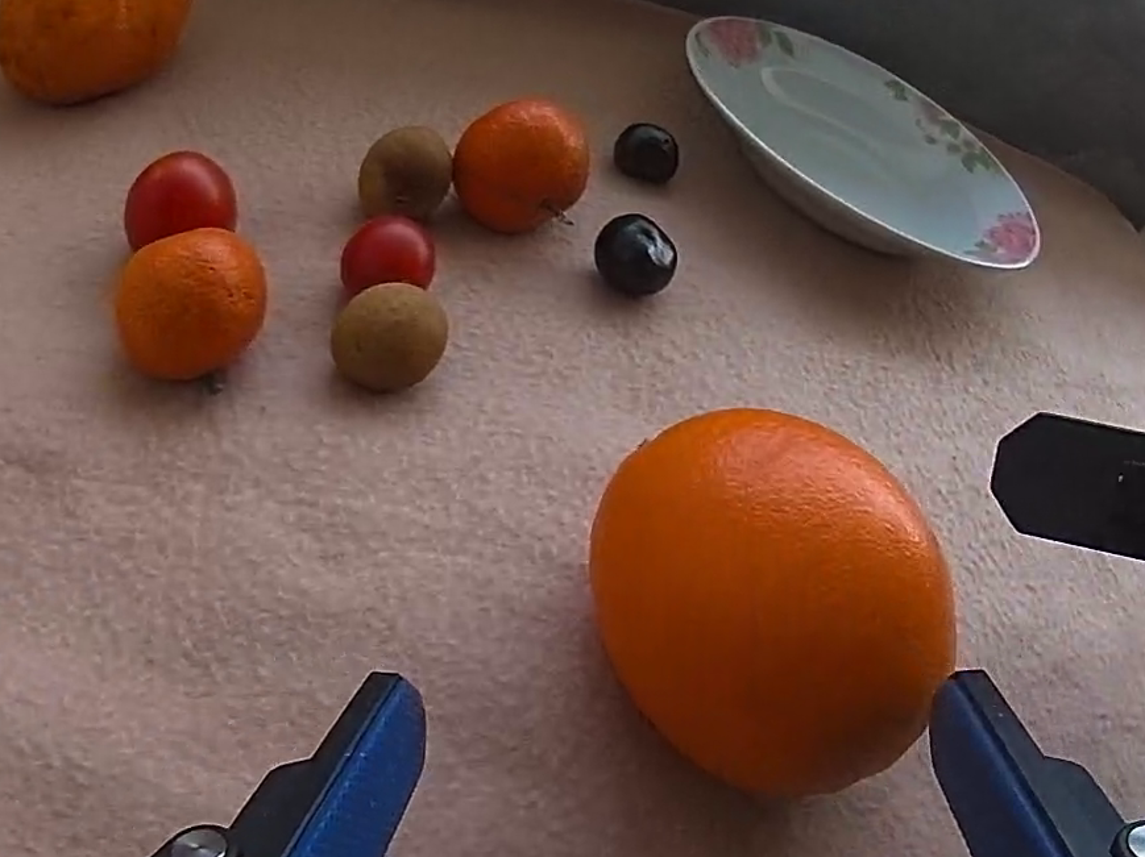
Is the big orange at (774, 587) too big across to fit between gripper fingers set to 1 in? Answer yes or no. Answer: yes
The flowered white plate at (854, 148) is staying where it is; to get the big orange at (774, 587) there, must it go farther from the camera or closer to it? Answer: farther
Image-space vertical direction of the flowered white plate at (854, 148) relative to the big orange at (774, 587): up or down? Answer: up
Does the flowered white plate at (854, 148) have to move left or right to be centred horizontally in the picture? Answer: left
